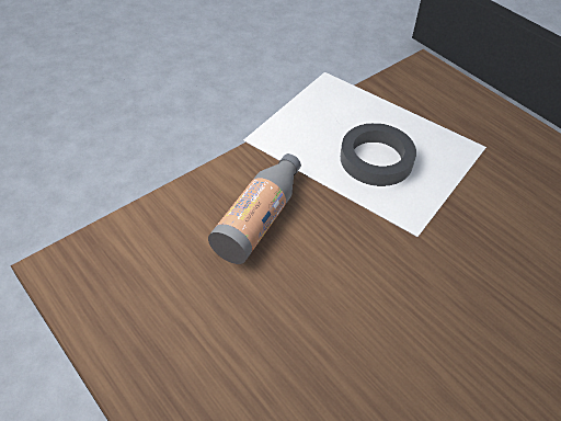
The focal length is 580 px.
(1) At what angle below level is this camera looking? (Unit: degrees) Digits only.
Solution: 50
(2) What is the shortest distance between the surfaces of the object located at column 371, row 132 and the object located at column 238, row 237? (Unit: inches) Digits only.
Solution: 2.7
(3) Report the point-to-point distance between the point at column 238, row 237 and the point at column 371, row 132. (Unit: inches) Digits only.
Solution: 11.9
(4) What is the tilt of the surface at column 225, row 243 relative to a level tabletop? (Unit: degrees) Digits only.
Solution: 90
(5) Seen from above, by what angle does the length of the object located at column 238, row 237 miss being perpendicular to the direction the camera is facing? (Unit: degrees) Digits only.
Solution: 62
